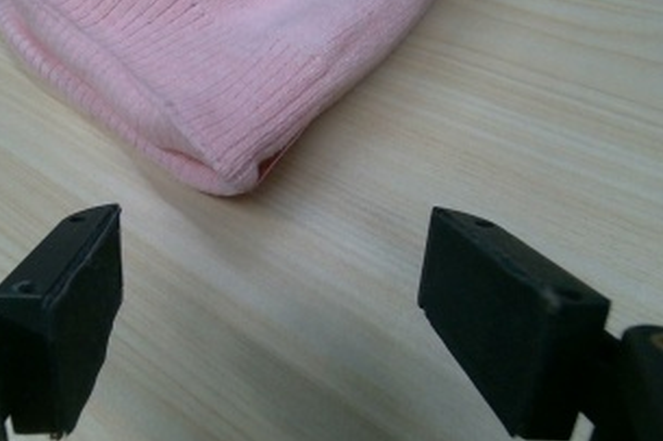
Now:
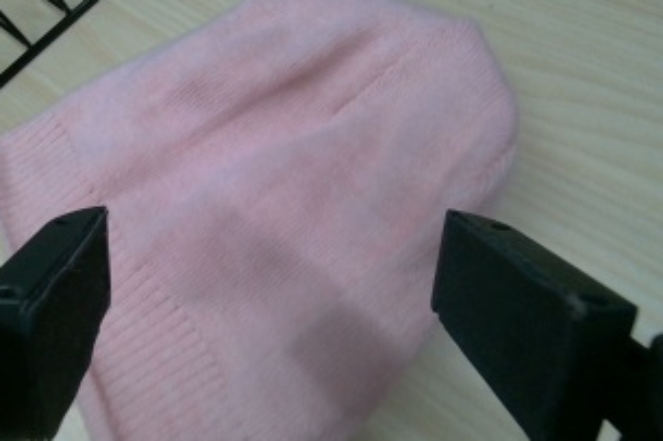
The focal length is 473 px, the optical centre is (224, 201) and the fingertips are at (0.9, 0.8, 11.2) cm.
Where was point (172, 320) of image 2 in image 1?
[190, 16]
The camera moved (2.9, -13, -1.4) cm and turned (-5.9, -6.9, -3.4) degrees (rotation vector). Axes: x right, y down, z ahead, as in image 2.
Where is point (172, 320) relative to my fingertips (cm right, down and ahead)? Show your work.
In image 1: (190, 16)
Lens distortion: small
Corrected for the turn = (190, 16) rotated by (5.9, 6.9, 3.4) degrees = (260, -43)
Shift in y = -43 − 320 = -363 px
Pixels from centre = -43 − 201 = -244 px
Depth = (focal length × move down − pixels from centre × move ahead) / shift = (473 × (-13) − (-244) × (-1.4)) / (-363) = (-6149 − 341.6) / (-363) = -6490.6 / (-363) = 17.9 cm
Right of the camera = (x − centre x) × depth / focal length = (172 − 224) × 17.9 / 473 = -2.0 cm
Down from the camera = (y − centre y) × depth / focal length = (320 − 201) × 17.9 / 473 = 4.5 cm
Offset = (right, down, depth) − fingertips = (-2.0, 4.5, 17.9) − (0.9, 0.8, 11.2) = (-2.9, 3.7, 6.7) cm
Between the fingers? no
